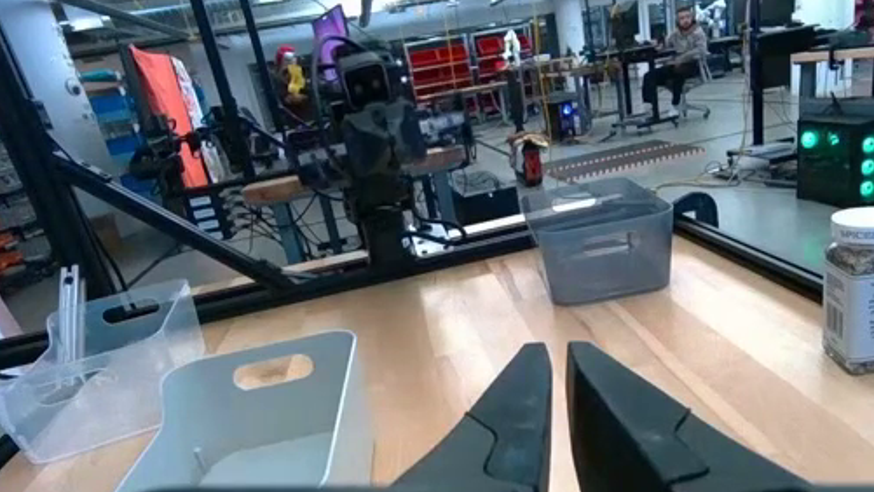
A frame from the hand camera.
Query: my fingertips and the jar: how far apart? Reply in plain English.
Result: Roughly 346 millimeters.
